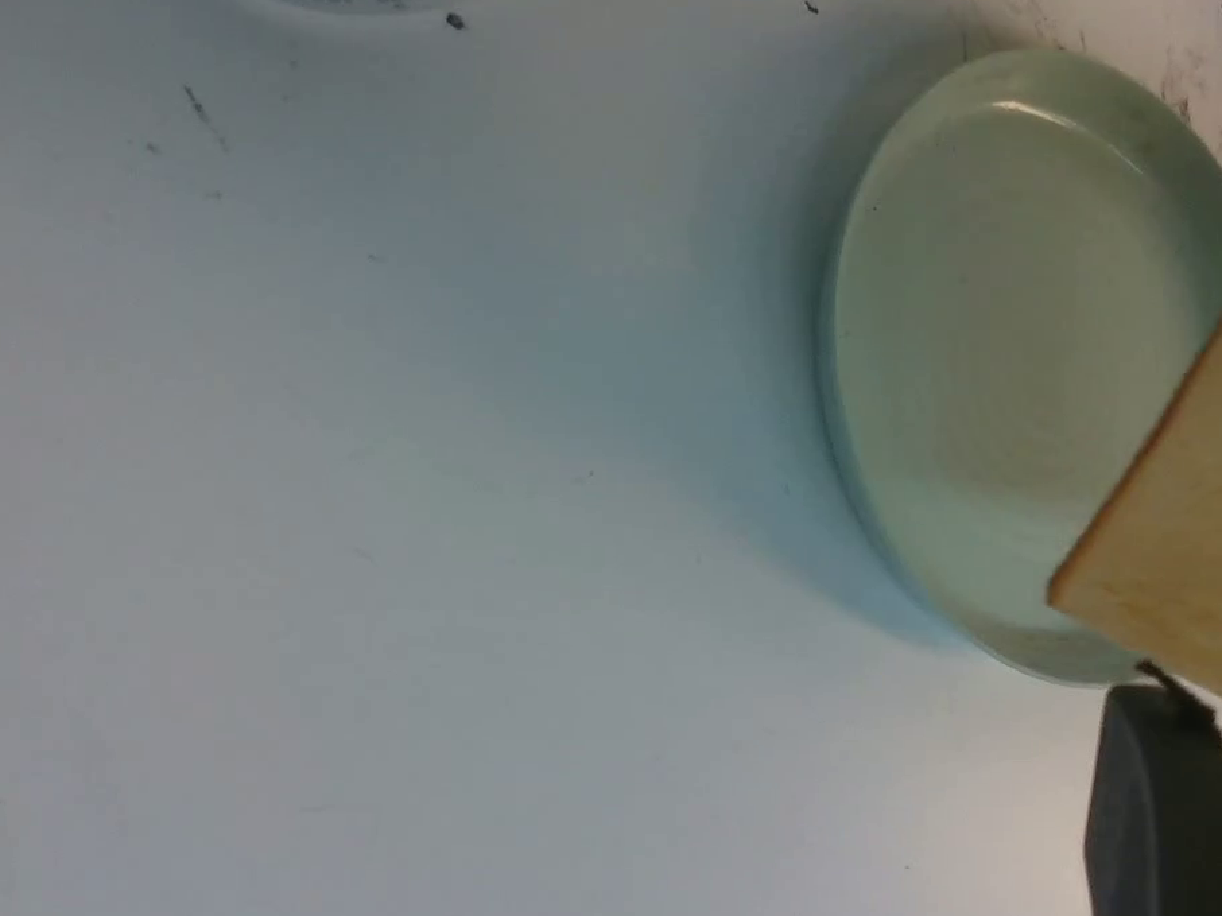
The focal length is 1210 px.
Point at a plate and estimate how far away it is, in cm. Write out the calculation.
Location: (1050, 237)
Opposite edges: (941, 612), (1097, 63)
Size in the image = sqrt((1097 - 941)^2 + (612 - 63)^2) = 571 px
Real size ≈ 17.2 cm
Depth = focal length * real size / size in the image = 1210 * 17.2 / 571 = 36.4 cm
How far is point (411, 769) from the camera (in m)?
0.259
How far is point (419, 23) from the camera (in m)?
0.275
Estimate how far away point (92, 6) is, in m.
0.239
